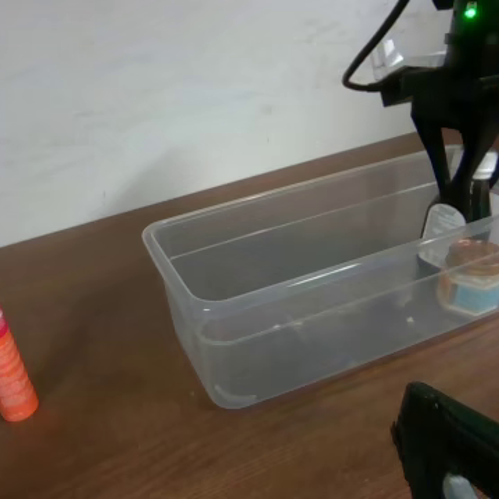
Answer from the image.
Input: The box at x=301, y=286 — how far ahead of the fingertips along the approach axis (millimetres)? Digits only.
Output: 165
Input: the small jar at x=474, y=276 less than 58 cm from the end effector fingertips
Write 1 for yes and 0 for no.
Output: 1
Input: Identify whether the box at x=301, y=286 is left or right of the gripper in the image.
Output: right
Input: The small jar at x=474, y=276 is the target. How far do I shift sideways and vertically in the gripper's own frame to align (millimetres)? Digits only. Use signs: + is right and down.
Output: [217, 91]
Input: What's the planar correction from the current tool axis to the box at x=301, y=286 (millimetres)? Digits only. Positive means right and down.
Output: [71, 67]
